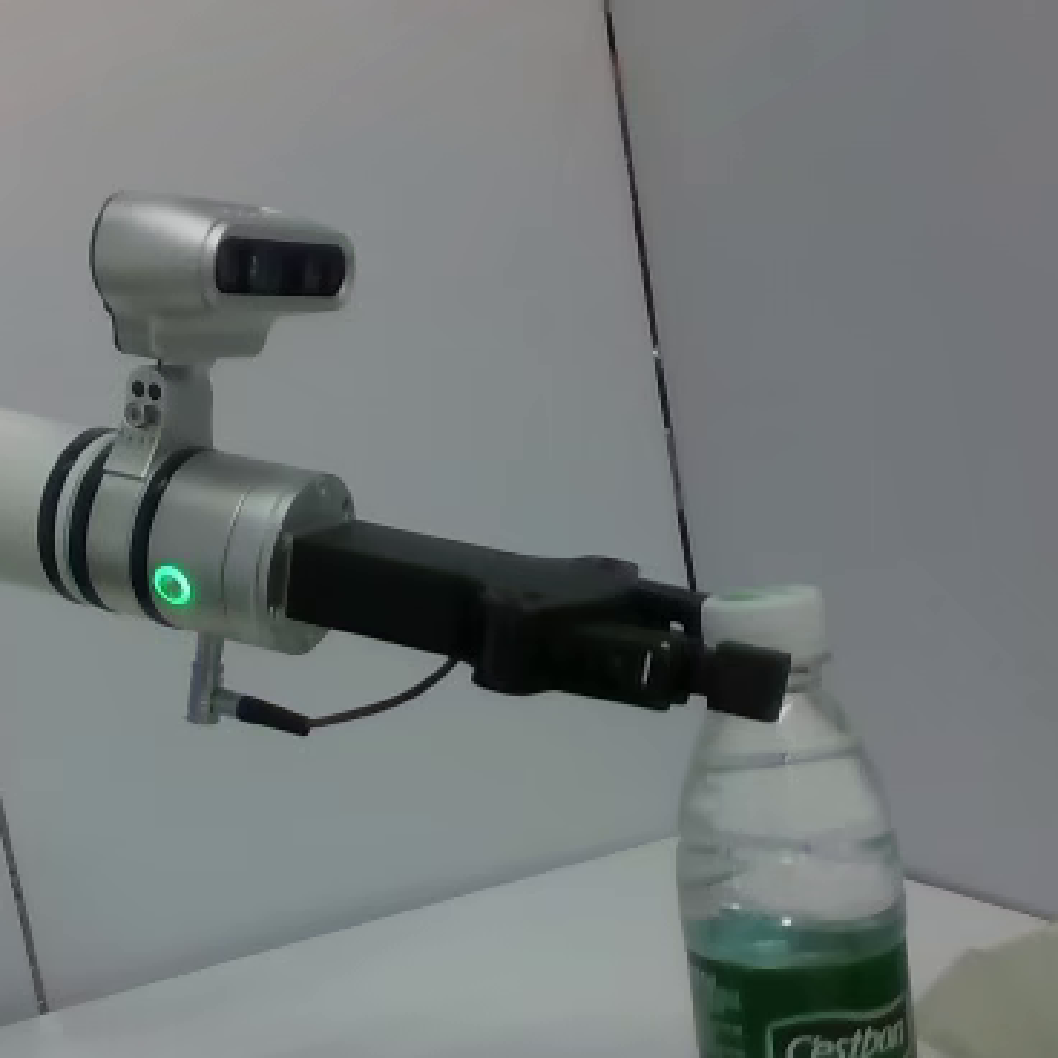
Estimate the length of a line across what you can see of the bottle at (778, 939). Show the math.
Real span ≈ 6.1 cm
Opposite edges: (688, 950), (902, 926)
Span in pixels = sqrt((902 - 688)^2 + (950 - 926)^2) = 215 px
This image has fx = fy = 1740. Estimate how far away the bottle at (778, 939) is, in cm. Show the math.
Distance = focal length * real span / span in pixels = 1740 * 6.1 / 215 = 49.4 cm
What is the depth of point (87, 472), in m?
0.573
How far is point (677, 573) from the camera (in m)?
0.995
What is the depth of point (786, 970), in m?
0.493
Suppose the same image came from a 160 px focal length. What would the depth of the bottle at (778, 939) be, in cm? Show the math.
Distance = focal length * real span / span in pixels = 160 * 6.1 / 215 = 4.5 cm
